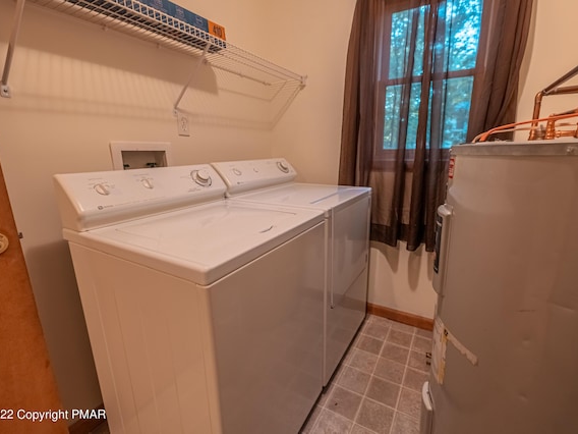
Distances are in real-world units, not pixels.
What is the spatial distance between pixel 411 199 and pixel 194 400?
1468 mm

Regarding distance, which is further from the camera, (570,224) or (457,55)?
(457,55)

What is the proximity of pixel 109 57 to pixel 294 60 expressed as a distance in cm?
127

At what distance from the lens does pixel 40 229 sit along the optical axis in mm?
1115

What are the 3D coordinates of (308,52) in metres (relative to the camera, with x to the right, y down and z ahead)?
(0.15, -1.22, 2.01)

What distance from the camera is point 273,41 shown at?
2152 mm

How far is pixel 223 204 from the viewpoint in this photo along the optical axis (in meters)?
1.42

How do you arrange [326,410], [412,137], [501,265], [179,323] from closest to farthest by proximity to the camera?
[501,265], [179,323], [326,410], [412,137]

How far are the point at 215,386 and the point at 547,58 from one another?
6.60ft

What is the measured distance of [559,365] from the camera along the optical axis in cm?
56

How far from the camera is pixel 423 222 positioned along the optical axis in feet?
5.50

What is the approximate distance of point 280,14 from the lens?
208cm

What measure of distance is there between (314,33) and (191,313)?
6.75ft

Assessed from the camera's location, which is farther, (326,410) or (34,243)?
(326,410)

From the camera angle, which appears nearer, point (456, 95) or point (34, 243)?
point (34, 243)

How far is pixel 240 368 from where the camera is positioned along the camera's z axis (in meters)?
0.79

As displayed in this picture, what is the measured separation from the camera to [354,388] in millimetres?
1486

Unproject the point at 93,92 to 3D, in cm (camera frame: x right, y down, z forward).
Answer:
(-84, -54, 123)

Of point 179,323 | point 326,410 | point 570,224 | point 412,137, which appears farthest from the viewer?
point 412,137

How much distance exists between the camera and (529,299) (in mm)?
579

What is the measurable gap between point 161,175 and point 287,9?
5.49 ft

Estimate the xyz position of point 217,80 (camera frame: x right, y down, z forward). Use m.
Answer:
(-0.46, -0.89, 1.80)

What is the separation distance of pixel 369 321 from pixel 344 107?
5.15 ft
